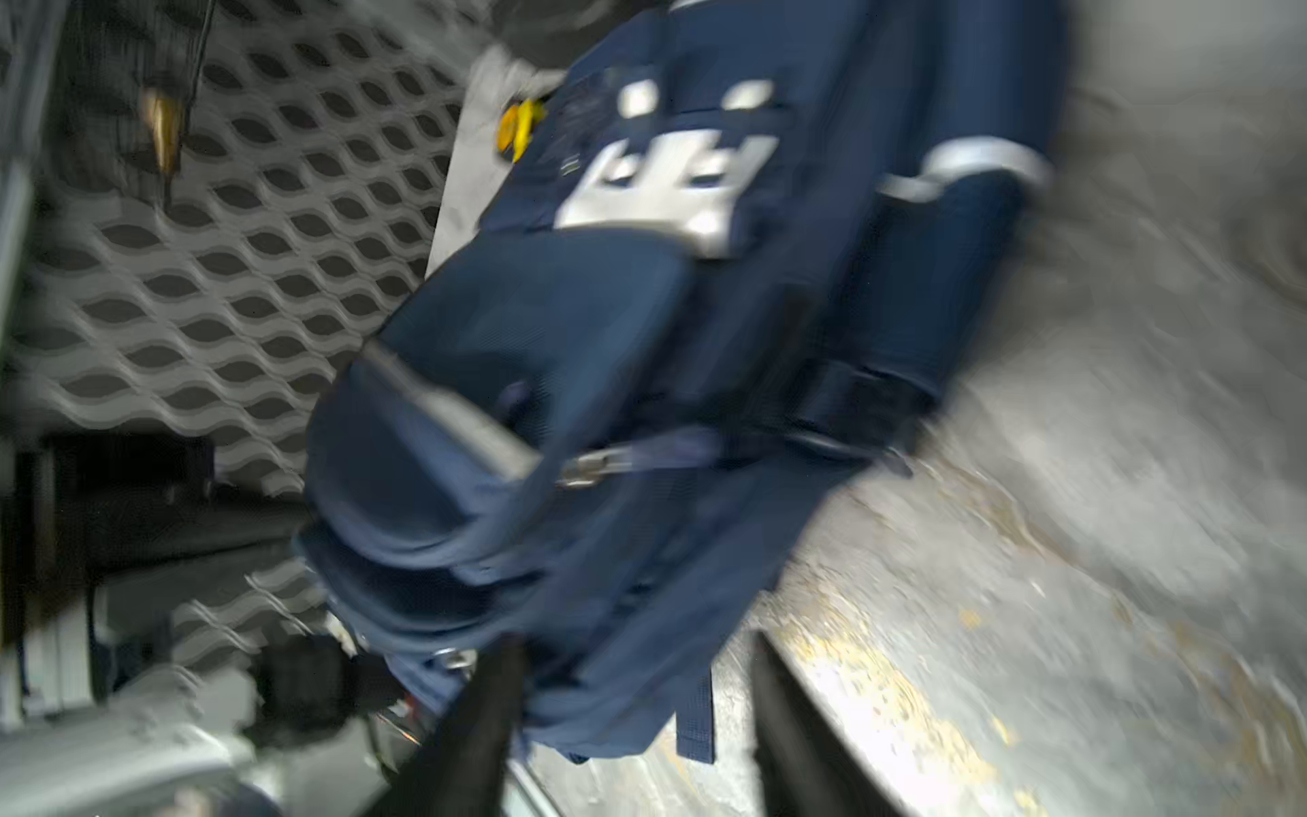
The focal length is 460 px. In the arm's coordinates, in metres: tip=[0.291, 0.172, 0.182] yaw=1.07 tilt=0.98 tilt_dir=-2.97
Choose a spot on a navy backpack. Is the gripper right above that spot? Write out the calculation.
Navy backpack: pixel (696, 321)
Spot straight below the gripper: (888, 584)
Gap right in the picture ≈ -0.019 m
Gap up in the picture ≈ 0.092 m
Picture right, in the arm's axes = (cos(yaw), sin(yaw)) = (cos(1.07), sin(1.07)) = (0.480, 0.877)
Picture up, in the arm's axes = (-sin(yaw), cos(yaw)) = (-0.877, 0.480)
Move = gap right × picture right + gap up × picture up = -0.019 × (0.480, 0.877) + 0.092 × (-0.877, 0.480) = (-0.090, 0.027) m
New position = tip + move = (0.291, 0.172) + (-0.090, 0.027) = (0.201, 0.199) m
Distance to move = √((-0.090)² + 0.027²) = 0.094 m
Lined up (within 0.02 m)? 0.094 ≥ 0.02, so no
